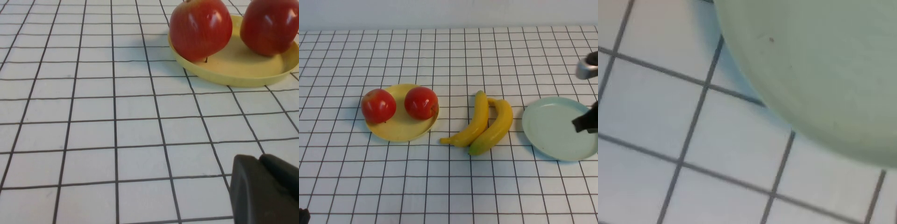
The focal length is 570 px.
Taking depth into account, the plate at pixel (874, 22) and the spot at pixel (825, 3) are 2.6 cm apart.
From where the picture was taken, the spot at pixel (881, 200) is about 29.1 cm away.
From where the picture was taken, the spot at pixel (601, 218) is about 27.9 cm away.
The z-distance from the camera to the plate at pixel (874, 22) is 29.0 cm.
The distance from the camera to the spot at pixel (840, 20) comes out to 28.9 cm.
Measured in 3D, the distance from the spot at pixel (601, 218) to the spot at pixel (840, 20) is 15.5 cm.
From where the picture was taken, the spot at pixel (825, 3) is about 28.9 cm away.
